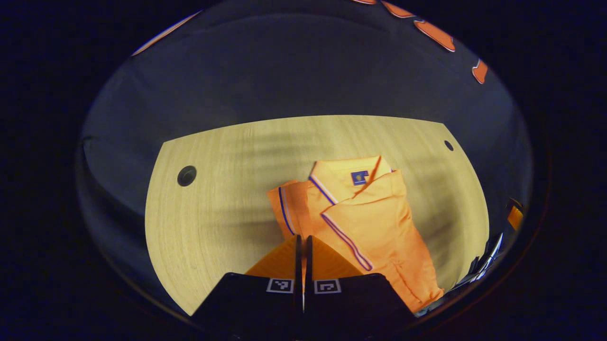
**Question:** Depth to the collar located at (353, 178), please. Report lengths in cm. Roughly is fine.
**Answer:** 27 centimeters.

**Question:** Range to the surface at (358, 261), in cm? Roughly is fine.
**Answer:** 19 centimeters.

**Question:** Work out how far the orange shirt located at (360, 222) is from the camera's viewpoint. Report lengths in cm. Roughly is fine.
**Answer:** 22 centimeters.

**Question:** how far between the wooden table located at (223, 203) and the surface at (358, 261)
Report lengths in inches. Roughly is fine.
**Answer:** 10 inches.

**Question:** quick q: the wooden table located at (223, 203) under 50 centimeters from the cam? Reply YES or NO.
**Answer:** YES.

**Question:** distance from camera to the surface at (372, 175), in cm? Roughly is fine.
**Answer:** 28 centimeters.

